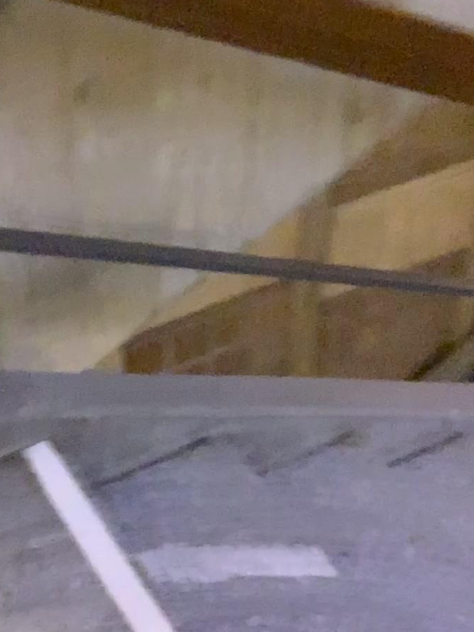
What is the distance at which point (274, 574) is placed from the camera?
1.86 meters

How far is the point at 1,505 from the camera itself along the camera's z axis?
175cm

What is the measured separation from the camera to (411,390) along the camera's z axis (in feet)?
8.21

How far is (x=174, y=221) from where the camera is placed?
6.71 ft

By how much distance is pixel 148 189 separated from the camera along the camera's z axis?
1.98 meters

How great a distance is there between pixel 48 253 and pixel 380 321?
33.5 inches

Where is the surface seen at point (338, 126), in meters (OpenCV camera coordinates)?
(0.19, -0.36, 2.16)

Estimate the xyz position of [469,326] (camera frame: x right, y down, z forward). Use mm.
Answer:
(513, 22, 2557)

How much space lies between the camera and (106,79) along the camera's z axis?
70.7 inches

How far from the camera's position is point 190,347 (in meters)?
2.18

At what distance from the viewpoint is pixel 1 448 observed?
1818 millimetres

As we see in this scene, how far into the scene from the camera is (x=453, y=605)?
6.72 feet

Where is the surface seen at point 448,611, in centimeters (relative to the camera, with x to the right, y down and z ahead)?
(37, 51, 203)
